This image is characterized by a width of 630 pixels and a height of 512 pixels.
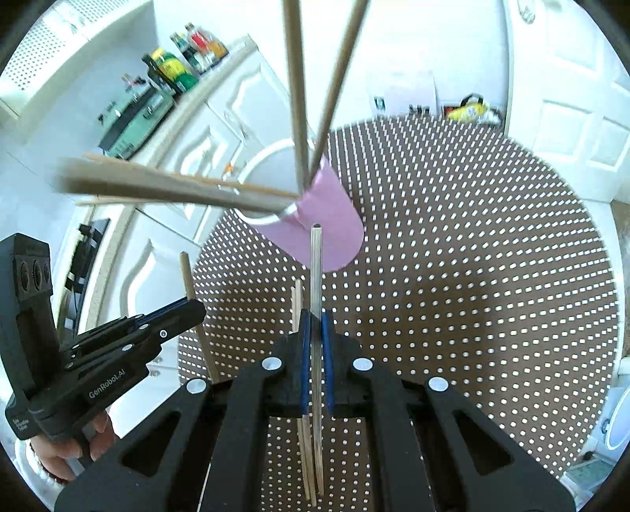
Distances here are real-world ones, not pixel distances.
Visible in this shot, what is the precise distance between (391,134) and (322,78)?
2.610 feet

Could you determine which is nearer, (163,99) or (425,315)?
(425,315)

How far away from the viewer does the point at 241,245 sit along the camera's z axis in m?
0.316

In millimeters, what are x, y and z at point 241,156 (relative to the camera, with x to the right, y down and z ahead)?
(-259, -356, 783)

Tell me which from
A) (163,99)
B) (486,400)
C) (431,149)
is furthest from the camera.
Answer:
(163,99)

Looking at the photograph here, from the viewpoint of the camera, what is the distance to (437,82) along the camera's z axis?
66.1cm

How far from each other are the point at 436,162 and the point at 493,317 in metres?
0.178

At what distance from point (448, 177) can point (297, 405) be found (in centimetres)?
25.6

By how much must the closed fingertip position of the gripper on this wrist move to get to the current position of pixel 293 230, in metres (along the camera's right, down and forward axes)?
(-0.017, -0.056, 0.052)

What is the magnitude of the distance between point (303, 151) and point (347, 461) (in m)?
0.251

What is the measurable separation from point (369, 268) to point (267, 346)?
0.133m

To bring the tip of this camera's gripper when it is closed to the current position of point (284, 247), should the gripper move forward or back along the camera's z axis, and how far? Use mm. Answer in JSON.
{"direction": "forward", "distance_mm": 85}

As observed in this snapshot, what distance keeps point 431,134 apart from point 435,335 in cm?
23.8

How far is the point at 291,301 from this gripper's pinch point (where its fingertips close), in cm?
12.2

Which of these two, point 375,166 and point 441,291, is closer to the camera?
point 441,291

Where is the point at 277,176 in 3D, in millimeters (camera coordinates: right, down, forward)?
(-34, -72, 209)

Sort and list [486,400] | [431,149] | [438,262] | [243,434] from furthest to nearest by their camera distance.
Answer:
[431,149]
[438,262]
[486,400]
[243,434]

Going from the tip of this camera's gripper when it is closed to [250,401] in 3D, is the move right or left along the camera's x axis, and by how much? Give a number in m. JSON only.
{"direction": "left", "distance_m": 0.020}

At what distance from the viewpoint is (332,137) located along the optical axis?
12.82 inches

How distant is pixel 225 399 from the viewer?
0.213 feet

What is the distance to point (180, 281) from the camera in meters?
0.634

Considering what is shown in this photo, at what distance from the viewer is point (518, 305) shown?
0.152 metres

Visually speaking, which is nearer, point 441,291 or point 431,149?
point 441,291

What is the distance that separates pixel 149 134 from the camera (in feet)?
1.900

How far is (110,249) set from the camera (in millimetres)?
428

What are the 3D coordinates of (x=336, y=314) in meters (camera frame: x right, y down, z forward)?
(0.020, 0.055, 0.226)

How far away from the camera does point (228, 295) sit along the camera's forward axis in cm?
29.2
